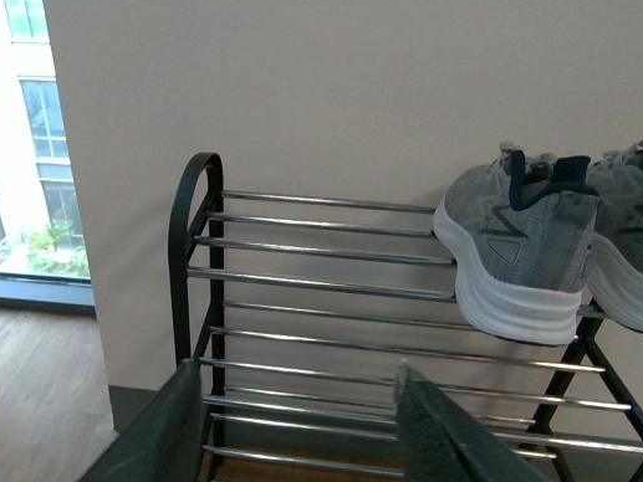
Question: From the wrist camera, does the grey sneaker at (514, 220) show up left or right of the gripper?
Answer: right

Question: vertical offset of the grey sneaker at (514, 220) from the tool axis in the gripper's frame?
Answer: 2.8in down.

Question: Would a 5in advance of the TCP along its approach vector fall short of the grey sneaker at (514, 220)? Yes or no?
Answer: Yes.

